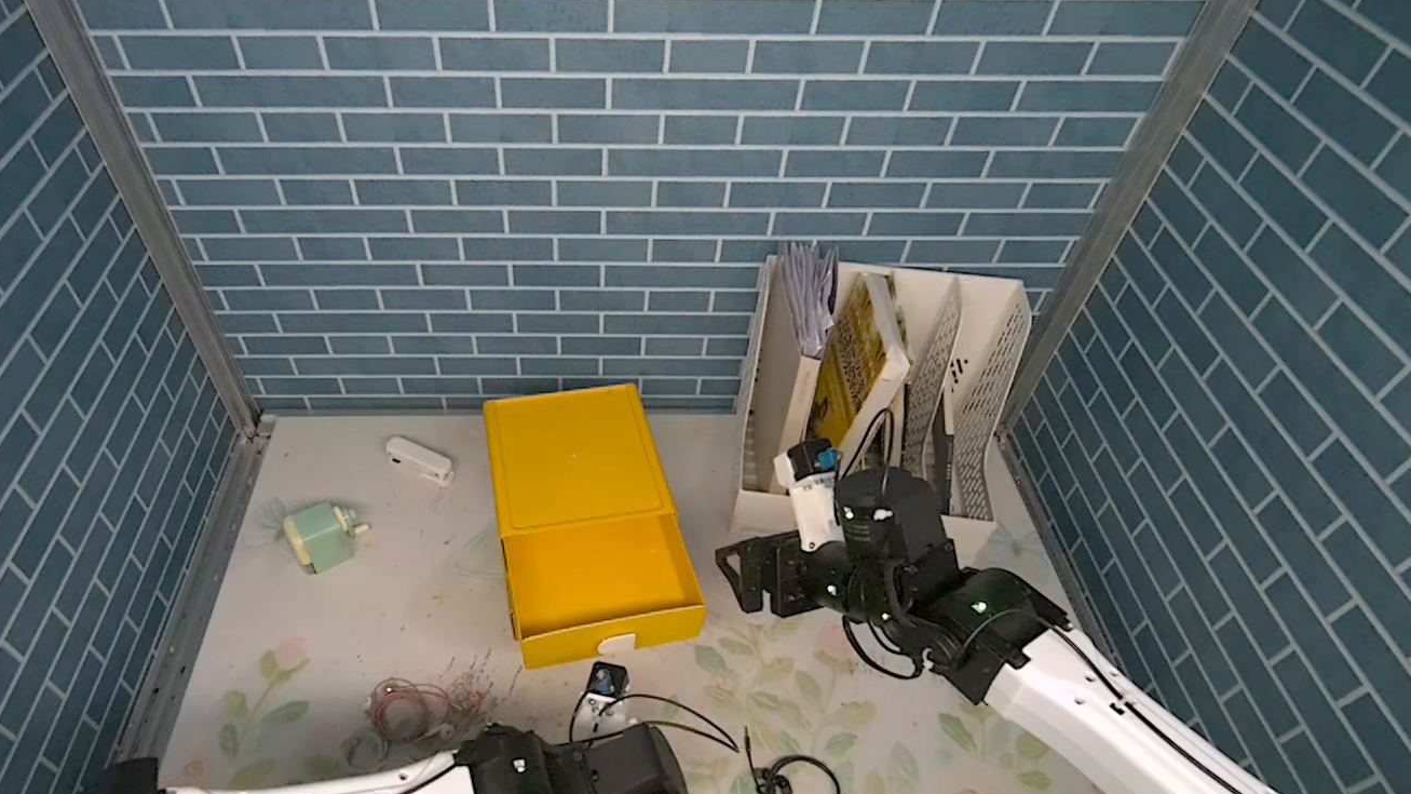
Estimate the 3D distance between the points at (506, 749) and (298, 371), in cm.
85.9
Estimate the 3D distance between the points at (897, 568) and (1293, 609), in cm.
49.2
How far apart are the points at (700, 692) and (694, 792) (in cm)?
11.8
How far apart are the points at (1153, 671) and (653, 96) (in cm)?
89.9
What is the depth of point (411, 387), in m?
1.242
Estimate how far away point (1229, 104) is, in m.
0.836
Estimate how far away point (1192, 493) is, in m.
0.887
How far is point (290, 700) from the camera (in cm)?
93.9
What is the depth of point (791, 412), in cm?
92.2
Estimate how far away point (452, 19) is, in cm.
83.3
